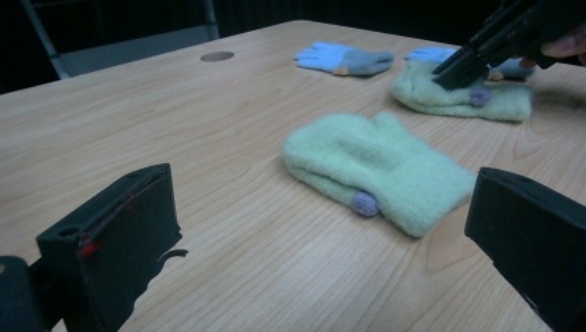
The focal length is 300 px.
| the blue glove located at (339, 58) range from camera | 37.2 centimeters |
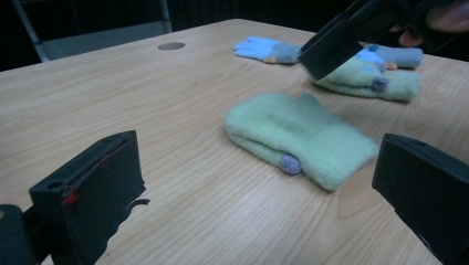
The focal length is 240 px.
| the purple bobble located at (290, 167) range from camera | 17.0 centimeters |
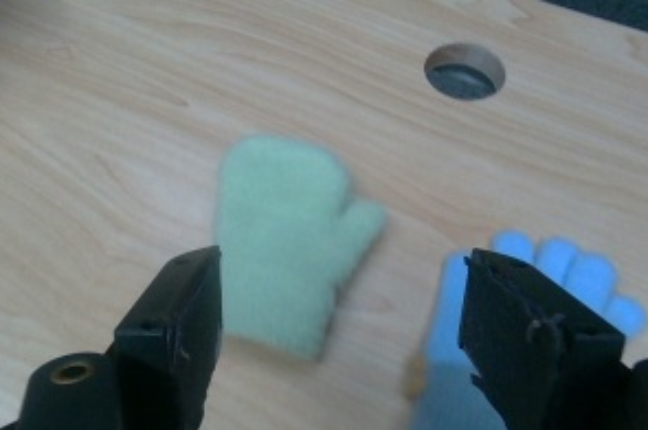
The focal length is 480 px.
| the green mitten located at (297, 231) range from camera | 22.7 centimeters |
